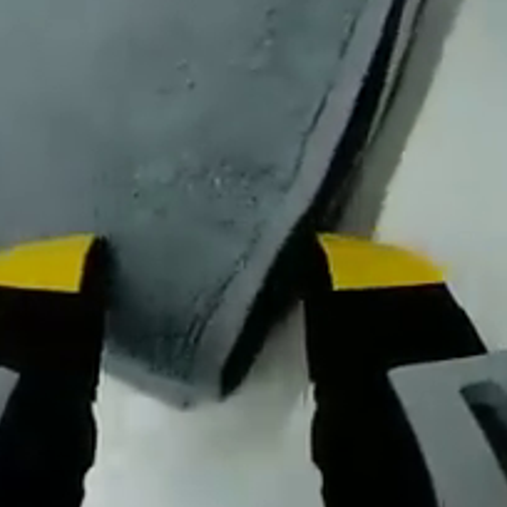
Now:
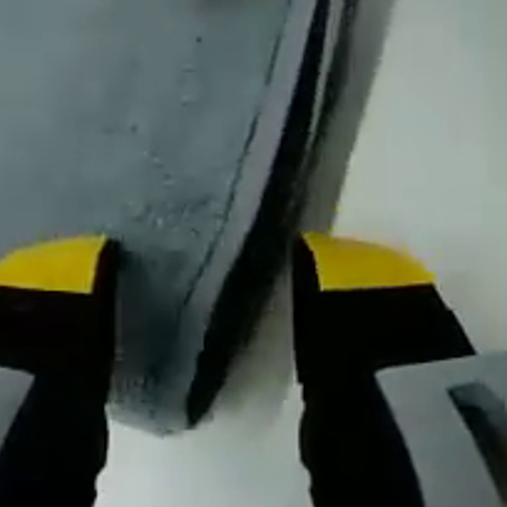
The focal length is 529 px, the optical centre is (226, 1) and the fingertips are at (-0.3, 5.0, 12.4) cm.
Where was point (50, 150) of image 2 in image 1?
[90, 102]
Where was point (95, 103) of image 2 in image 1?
[143, 61]
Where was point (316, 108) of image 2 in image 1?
[385, 91]
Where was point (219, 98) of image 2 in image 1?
[289, 66]
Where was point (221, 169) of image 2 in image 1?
[286, 139]
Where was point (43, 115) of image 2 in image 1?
[85, 67]
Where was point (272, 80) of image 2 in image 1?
[346, 56]
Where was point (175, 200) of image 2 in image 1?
[234, 163]
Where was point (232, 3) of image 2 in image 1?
out of view
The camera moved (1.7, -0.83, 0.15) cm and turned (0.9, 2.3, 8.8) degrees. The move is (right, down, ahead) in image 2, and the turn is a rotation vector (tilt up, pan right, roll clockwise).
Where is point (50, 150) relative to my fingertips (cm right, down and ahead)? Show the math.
Same point in image 1: (90, 102)
Lens distortion: too large to triangulate
Depth by eye: about 16.0 cm
Right of the camera: about -5.7 cm
Down from the camera: about 4.8 cm
From the fingertips = (right, down, depth) - fingertips = (-5.7, 4.8, 16.0) - (-0.3, 5.0, 12.4) = (-5.4, -0.2, 3.6) cm
Between the fingers? no
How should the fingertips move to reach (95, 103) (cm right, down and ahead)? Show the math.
Same point in image 1: (143, 61)
Lens distortion: too large to triangulate
Depth by eye: about 16.7 cm
Right of the camera: about -4.3 cm
Down from the camera: about 3.3 cm
From the fingertips = (right, down, depth) - fingertips = (-4.3, 3.3, 16.7) - (-0.3, 5.0, 12.4) = (-4.0, -1.7, 4.3) cm
Between the fingers? no
